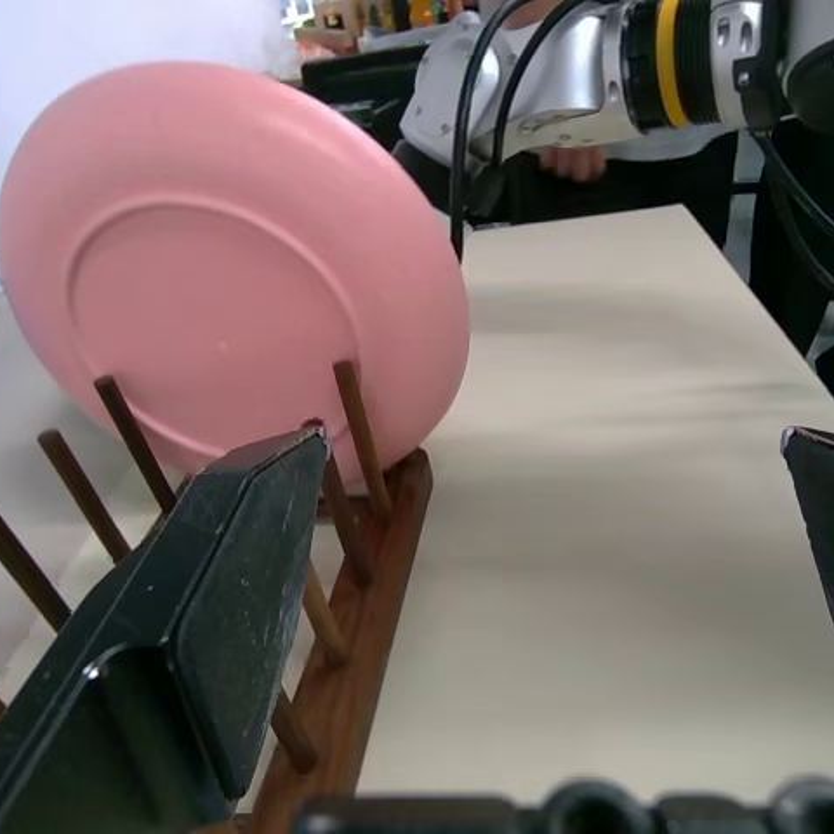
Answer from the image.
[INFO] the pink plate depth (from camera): 266mm.
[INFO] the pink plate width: 189mm.
